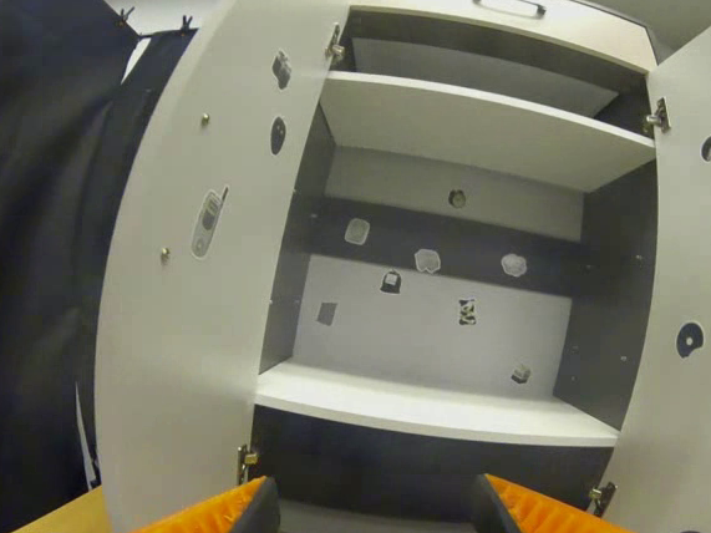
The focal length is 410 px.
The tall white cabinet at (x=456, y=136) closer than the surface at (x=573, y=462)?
No.
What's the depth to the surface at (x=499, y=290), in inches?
27.8 inches.
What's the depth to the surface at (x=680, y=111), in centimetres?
36.1 centimetres.
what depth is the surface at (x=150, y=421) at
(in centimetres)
21.8 centimetres.
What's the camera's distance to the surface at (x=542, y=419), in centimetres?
47.6 centimetres.
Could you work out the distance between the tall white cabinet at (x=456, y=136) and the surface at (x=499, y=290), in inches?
12.9 inches.
